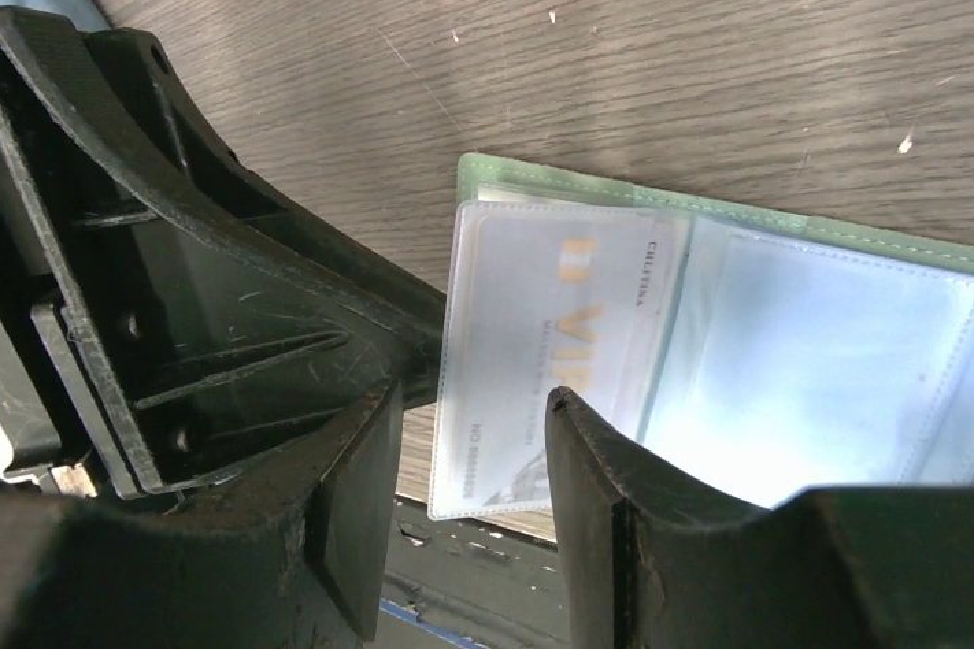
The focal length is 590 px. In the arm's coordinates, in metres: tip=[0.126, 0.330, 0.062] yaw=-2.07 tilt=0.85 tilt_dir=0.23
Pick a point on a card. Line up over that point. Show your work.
Card: pixel (533, 336)
Going straight down, the gripper lands at: (502, 384)
Gap right in the picture ≈ 0.008 m
Gap up in the picture ≈ 0.015 m
Picture right, in the arm's axes = (cos(yaw), sin(yaw)) = (cos(-2.07), sin(-2.07)) = (-0.479, -0.878)
Picture up, in the arm's axes = (-sin(yaw), cos(yaw)) = (0.878, -0.479)
Move = gap right × picture right + gap up × picture up = 0.008 × (-0.479, -0.878) + 0.015 × (0.878, -0.479) = (0.009, -0.014) m
Target = tip + move = (0.126, 0.330) + (0.009, -0.014) = (0.135, 0.316) m
Length of the move = √(0.009² + (-0.014)²) = 0.017 m
Already lined up (within 0.02 m)? 0.017 < 0.02, so yes
